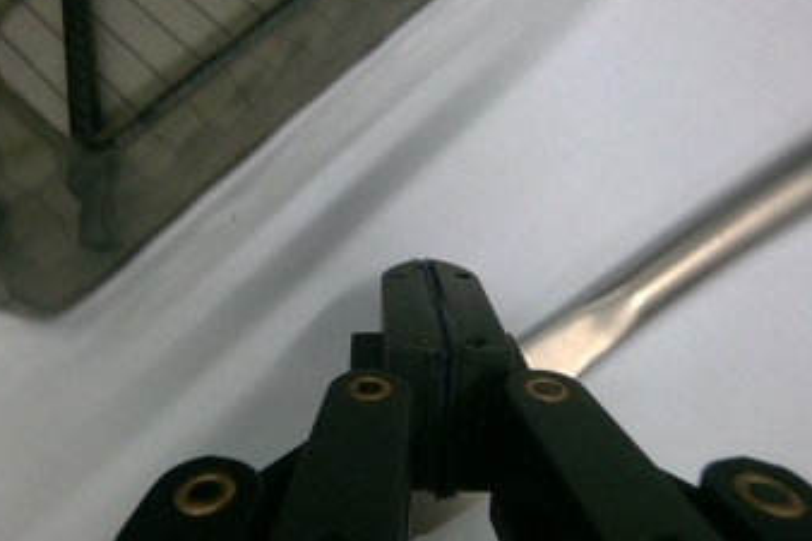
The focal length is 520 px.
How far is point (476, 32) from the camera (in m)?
0.137
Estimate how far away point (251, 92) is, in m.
0.111
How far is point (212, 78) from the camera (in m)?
0.099
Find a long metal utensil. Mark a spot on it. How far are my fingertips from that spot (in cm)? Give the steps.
Where the fingertips would meet: at (423, 306), depth ≈ 11.4 cm
Long metal utensil: at (587, 330), depth ≈ 11.3 cm
Ahead = object depth − fingertip depth = 11.3 − 11.4 = -0.1 cm
Right of the fingertips ≈ 3.5 cm
Down from the fingertips ≈ 0.5 cm
Straight-line distance = √(ahead² + right² + down²) = √((-0.1)² + 3.5² + 0.5²) = 3.5 cm
